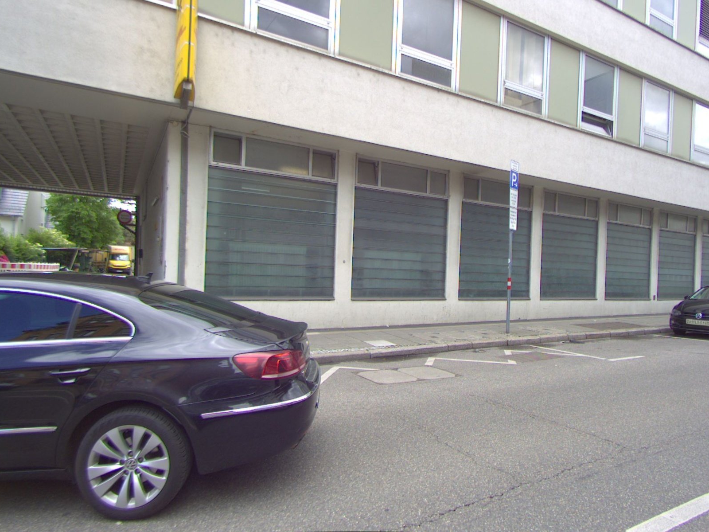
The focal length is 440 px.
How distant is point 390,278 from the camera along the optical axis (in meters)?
11.4

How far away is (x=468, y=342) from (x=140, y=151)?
9463 millimetres

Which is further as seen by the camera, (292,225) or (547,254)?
(547,254)

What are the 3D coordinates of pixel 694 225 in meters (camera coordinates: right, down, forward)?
(14.48, -1.66, 18.45)

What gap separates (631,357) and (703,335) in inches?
205

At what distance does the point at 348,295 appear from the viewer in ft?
34.4

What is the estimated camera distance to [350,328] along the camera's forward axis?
976 centimetres

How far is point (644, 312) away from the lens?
51.2 feet

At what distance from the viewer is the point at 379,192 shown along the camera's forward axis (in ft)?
35.8

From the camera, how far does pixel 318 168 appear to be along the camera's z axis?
1020 cm

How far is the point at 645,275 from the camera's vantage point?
55.2 feet

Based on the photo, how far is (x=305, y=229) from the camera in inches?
393

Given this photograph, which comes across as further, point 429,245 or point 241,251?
point 429,245

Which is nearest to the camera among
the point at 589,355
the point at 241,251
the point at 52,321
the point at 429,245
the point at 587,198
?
the point at 52,321

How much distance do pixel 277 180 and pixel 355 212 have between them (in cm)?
206

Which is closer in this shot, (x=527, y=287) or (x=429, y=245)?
(x=429, y=245)

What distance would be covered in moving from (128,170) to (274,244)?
748 cm

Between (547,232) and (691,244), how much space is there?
9095mm

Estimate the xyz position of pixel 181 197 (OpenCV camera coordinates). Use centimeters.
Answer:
(-340, -128, 863)

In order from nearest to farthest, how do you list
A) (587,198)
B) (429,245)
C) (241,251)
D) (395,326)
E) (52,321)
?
1. (52,321)
2. (241,251)
3. (395,326)
4. (429,245)
5. (587,198)

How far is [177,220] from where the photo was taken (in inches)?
339

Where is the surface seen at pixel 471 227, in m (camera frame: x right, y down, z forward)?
(3.33, -1.06, 12.36)

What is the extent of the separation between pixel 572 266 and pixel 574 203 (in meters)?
2.04
